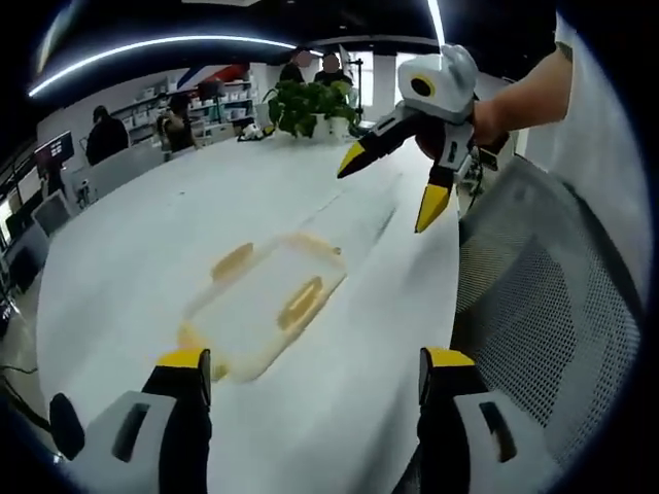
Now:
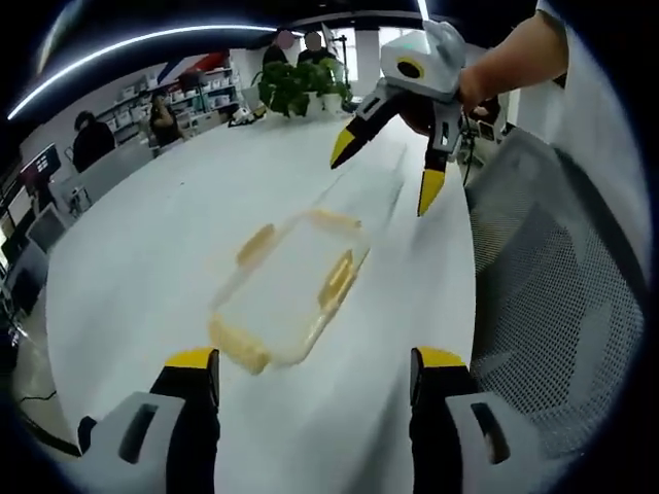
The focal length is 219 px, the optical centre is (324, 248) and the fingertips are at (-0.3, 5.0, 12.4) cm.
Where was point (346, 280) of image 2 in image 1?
[312, 305]
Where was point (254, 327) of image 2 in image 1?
[219, 339]
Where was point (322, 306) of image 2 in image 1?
[283, 328]
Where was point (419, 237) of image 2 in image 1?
[403, 268]
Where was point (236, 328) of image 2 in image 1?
[203, 338]
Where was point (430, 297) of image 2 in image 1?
[401, 330]
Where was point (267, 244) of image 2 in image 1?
[245, 263]
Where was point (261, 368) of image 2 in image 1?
[218, 379]
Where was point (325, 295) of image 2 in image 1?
[287, 319]
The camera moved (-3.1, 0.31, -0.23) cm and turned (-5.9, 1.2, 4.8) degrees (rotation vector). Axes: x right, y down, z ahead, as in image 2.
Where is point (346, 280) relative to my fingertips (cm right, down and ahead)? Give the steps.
In image 1: (312, 305)
Lens distortion: small
Without the rotation = (312, 305) rotated by (5.9, -1.2, -4.8) degrees = (311, 283)
Disparity in x = 311 - 346 = -35 px
Pixels from centre = 311 - 324 = -13 px
Depth = (focal length × move right - pixels from centre × move ahead) / disparity = (219 × (-3.1) - (-13) × (-0.23)) / (-35) = (-678.9 - 2.99) / (-35) = -681.89 / (-35) = 19.5 cm
Right of the camera = (x - centre x) × depth / focal length = (346 - 324) × 19.5 / 219 = 2.0 cm
Down from the camera = (y - centre y) × depth / focal length = (280 - 248) × 19.5 / 219 = 2.8 cm
Offset = (right, down, depth) - fingertips = (2.0, 2.8, 19.5) - (-0.3, 5.0, 12.4) = (2.3, -2.2, 7.1) cm
Between the fingers? no
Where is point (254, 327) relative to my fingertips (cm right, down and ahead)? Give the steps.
In image 1: (219, 339)
Lens distortion: too large to triangulate
Depth ≈ 18.2 cm
Right of the camera ≈ -6.4 cm
Down from the camera ≈ 7.1 cm
Offset = (right, down, depth) - fingertips = (-6.4, 7.1, 18.2) - (-0.3, 5.0, 12.4) = (-6.1, 2.1, 5.8) cm
Between the fingers? no
